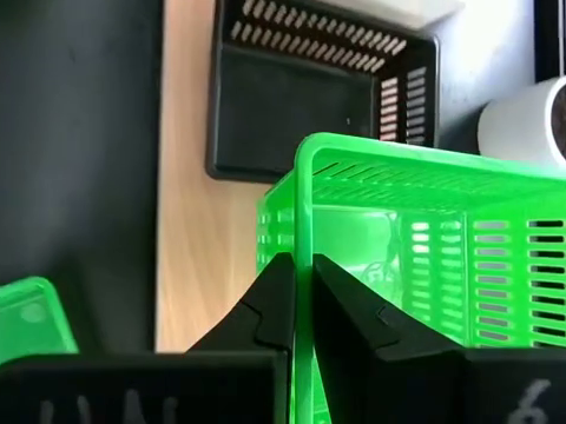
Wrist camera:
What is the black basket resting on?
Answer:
a light wooden surface
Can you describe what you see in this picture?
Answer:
Your black gripper is at the rim of a bright green plastic basket, with a black slotted basket on a light wooden surface behind it, a white round object to the right and part of another green container at the lower left.
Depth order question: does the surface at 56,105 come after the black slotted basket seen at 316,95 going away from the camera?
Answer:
Nope.
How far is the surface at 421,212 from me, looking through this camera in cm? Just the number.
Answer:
20
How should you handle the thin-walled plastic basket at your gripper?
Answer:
Pinch it firmly by the rim without squeezing too hard, and keep it level as you move it.
